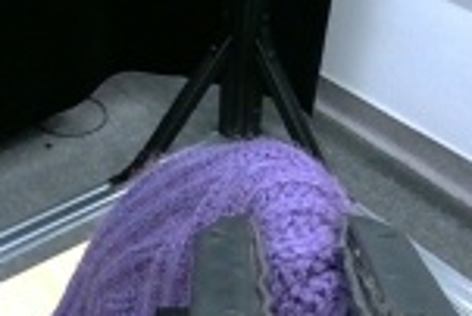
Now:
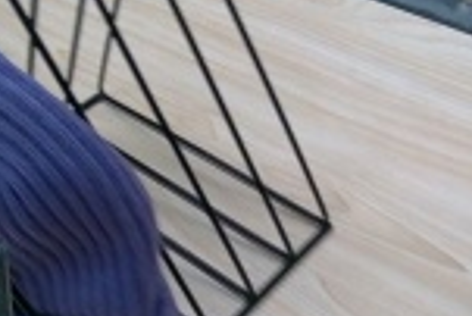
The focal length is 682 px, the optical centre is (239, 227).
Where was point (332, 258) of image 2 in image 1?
out of view
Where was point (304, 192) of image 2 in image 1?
out of view
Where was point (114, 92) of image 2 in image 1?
out of view
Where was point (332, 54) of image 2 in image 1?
out of view
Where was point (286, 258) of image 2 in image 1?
out of view
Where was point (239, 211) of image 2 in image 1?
out of view
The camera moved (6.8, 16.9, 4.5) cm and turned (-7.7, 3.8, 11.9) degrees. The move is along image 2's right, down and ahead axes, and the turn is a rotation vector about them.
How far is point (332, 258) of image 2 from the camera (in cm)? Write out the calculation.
Same point in image 1: out of view, so can't triangulate
Depth by eye ≈ 36.3 cm
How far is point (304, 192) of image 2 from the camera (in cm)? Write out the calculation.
Same point in image 1: out of view, so can't triangulate
Depth by eye ≈ 39.4 cm
